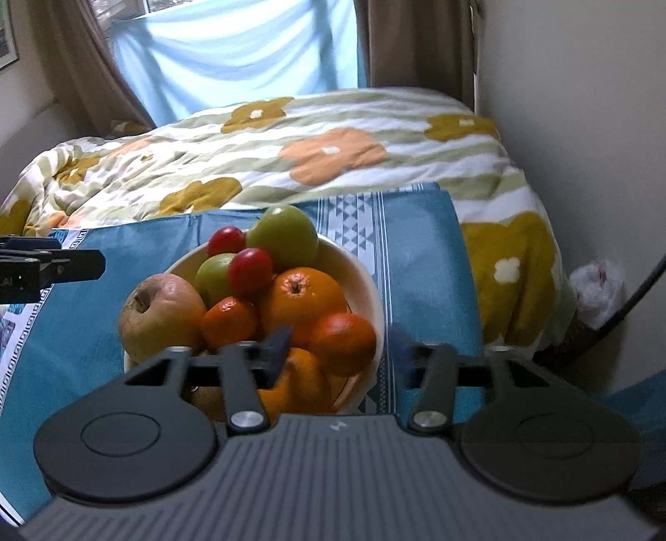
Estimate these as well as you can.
Looking through the camera, the spot at x=575, y=249 is about 25.4 inches away.
Relative to the camera, the spot at x=178, y=157 sits at a depth of 37.3 inches.
Relative to the camera, the spot at x=278, y=109 sits at a depth of 40.9 inches.
The range from the camera to the spot at x=202, y=29 is 43.8 inches.
From where the picture was taken, the spot at x=274, y=27 is about 45.3 inches away.
From where the picture was taken, the spot at x=344, y=23 is about 45.3 inches away.
Along the camera's viewing axis, the spot at x=427, y=60 is 43.9 inches out.
